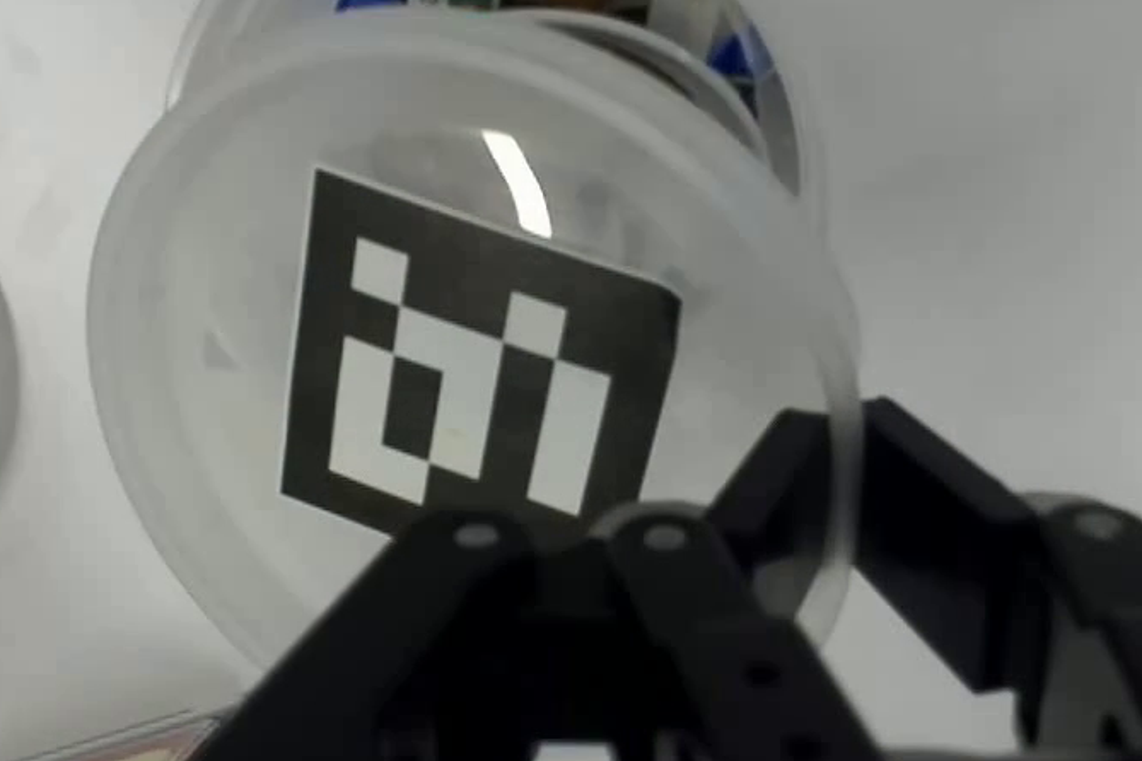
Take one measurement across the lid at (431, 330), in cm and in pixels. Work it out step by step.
Real size ≈ 11.5 cm
Endpoints: (89, 351), (849, 306)
Size in the image = √((849 − 89)² + (351 − 306)²) = 761 px
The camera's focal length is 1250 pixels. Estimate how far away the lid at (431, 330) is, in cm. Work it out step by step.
Depth = focal length × real size ÷ size in the image = 1250 × 11.5 ÷ 761 = 18.9 cm
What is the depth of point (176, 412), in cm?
20.0
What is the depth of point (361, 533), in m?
0.202
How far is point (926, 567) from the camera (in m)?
0.138
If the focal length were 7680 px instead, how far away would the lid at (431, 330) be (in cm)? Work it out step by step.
Depth = focal length × real size ÷ size in the image = 7680 × 11.5 ÷ 761 = 116.1 cm
